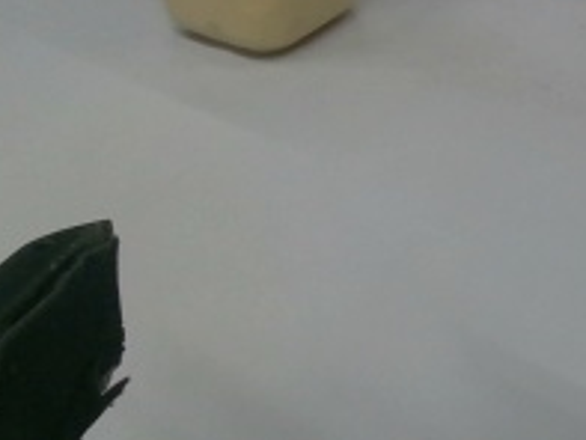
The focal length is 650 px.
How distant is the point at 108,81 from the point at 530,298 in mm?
221

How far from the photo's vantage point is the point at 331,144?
0.260 metres

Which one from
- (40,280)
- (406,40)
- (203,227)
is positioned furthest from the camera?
(406,40)

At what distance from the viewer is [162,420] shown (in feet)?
0.564

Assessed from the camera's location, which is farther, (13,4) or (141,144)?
(13,4)

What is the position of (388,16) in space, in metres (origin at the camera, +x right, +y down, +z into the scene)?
(0.051, -0.109, 0.345)

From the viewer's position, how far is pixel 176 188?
24.6 cm

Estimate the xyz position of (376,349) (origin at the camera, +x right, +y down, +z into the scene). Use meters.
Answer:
(0.024, 0.037, 0.182)

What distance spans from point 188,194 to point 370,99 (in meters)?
0.094

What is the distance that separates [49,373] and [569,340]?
0.149 m

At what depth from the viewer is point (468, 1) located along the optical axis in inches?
13.89

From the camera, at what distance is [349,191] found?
236mm

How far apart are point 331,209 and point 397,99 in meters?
0.079

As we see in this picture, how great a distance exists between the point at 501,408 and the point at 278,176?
120mm

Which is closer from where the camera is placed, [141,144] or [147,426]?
[147,426]

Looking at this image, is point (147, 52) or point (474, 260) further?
point (147, 52)

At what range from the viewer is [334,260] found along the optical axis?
211 millimetres

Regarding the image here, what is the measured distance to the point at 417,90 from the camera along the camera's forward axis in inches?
11.28

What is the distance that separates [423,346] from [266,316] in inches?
1.87

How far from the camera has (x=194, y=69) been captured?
317 mm

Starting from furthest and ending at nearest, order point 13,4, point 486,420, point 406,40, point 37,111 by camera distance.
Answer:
point 13,4, point 406,40, point 37,111, point 486,420

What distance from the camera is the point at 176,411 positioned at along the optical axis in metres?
0.173

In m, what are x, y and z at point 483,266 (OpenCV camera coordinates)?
(0.060, 0.015, 0.203)
